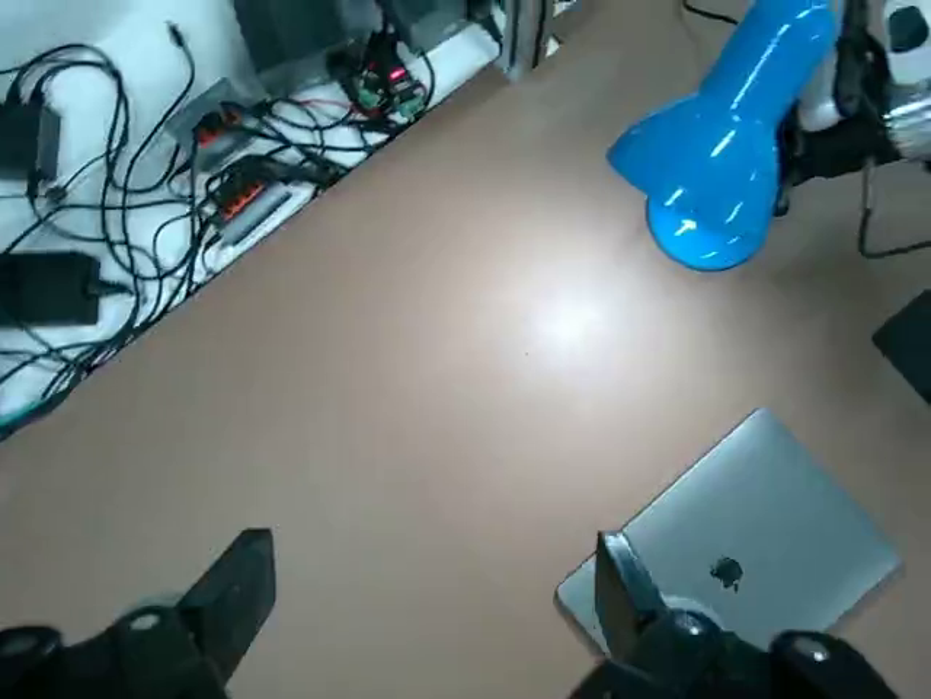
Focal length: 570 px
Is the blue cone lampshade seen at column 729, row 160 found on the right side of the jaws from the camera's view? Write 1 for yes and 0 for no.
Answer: 1
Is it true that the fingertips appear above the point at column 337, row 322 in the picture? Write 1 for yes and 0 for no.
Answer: 0.
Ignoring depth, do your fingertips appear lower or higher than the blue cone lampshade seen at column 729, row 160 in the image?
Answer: In the image, the fingertips appear lower than the blue cone lampshade seen at column 729, row 160.
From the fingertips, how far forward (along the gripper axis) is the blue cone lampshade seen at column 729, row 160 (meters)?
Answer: Around 0.19 m to go.
